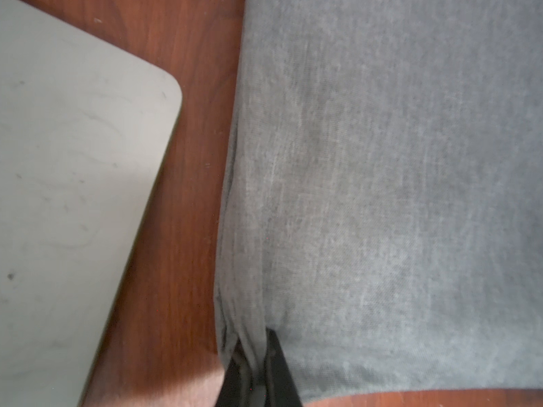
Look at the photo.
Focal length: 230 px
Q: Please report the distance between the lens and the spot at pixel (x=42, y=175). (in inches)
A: 3.2 inches
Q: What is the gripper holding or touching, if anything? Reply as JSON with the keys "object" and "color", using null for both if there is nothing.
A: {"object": "cloth", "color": "grey"}
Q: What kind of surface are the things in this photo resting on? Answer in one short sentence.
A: They are resting on a reddish-brown wooden surface.
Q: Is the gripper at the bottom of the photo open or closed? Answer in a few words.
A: Closed, or nearly so
